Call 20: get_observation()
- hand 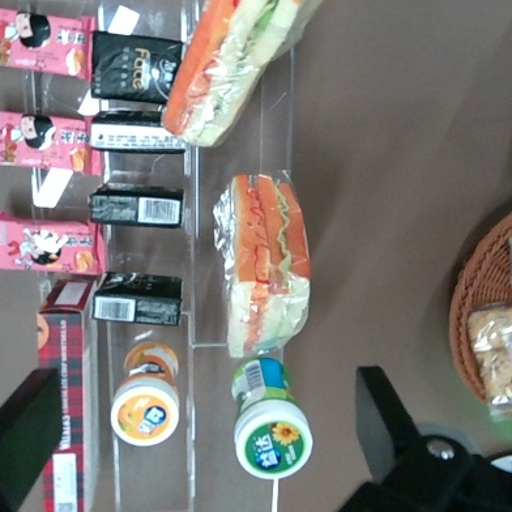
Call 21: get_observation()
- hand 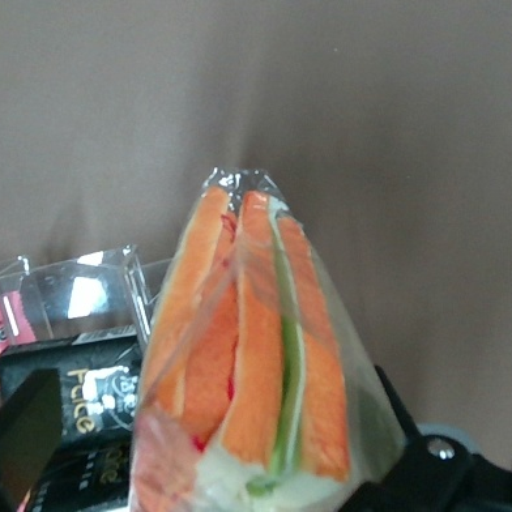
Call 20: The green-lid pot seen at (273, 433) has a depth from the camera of 0.353 m.
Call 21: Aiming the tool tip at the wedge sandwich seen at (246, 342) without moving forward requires 0.010 m right and 0.020 m up.
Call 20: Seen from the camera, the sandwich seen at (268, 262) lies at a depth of 0.317 m.
